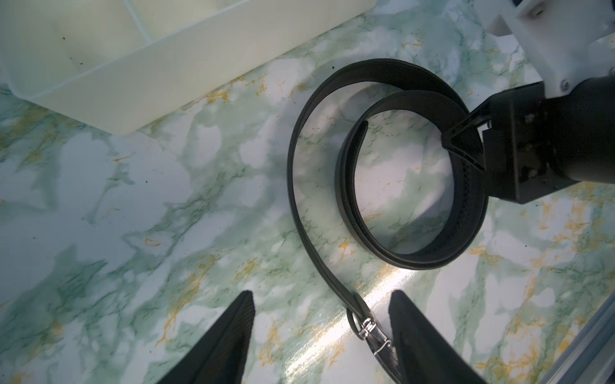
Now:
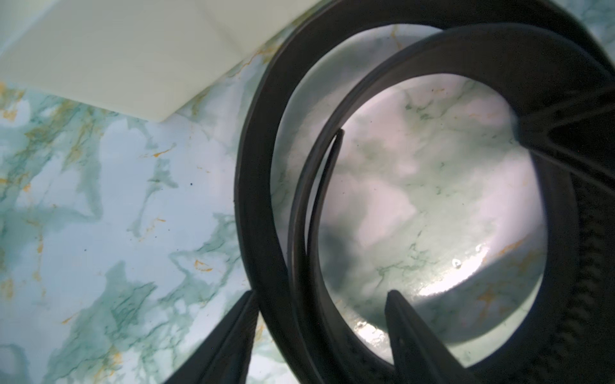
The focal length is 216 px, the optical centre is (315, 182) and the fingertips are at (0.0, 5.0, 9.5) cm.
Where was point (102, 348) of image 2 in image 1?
[42, 324]
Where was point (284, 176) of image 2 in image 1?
[221, 176]
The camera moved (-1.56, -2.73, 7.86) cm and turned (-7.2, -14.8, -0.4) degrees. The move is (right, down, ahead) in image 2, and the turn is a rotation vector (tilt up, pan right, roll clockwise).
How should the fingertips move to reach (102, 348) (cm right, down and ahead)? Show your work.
Match in image 1: (42, 324)
Lens distortion: small
With the camera's turn undone = (42, 324) rotated by (7.2, 14.8, 0.4) degrees = (163, 261)
Disparity in y = 261 − 348 = -87 px
Pixels from centre = 261 − 182 = 79 px
Depth = (focal length × move down − pixels from centre × move ahead) / disparity = (216 × (-2.73) − 79 × 7.86) / (-87) = (-589.68 − 620.94) / (-87) = -1210.62 / (-87) = 13.9 cm
Right of the camera ≈ -13.8 cm
Down from the camera ≈ 10.1 cm
Offset = (right, down, depth) − fingertips = (-13.8, 10.1, 13.9) − (0.0, 5.0, 9.5) = (-13.8, 5.1, 4.4) cm
Between the fingers? no
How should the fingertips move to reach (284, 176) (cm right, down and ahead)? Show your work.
Match in image 1: (221, 176)
Lens distortion: small
With the camera's turn undone = (221, 176) rotated by (7.2, 14.8, 0.4) degrees = (281, 149)
Disparity in y = 149 − 176 = -27 px
Pixels from centre = 149 − 182 = -33 px
Depth = (focal length × move down − pixels from centre × move ahead) / disparity = (216 × (-2.73) − (-33) × 7.86) / (-27) = (-589.68 − (-259.38)) / (-27) = -330.3 / (-27) = 12.2 cm
Right of the camera = (x − centre x) × depth / focal length = (284 − 315) × 12.2 / 216 = -1.8 cm
Down from the camera = (y − centre y) × depth / focal length = (176 − 182) × 12.2 / 216 = -0.3 cm
Offset = (right, down, depth) − fingertips = (-1.8, -0.3, 12.2) − (0.0, 5.0, 9.5) = (-1.8, -5.3, 2.7) cm
Between the fingers? no
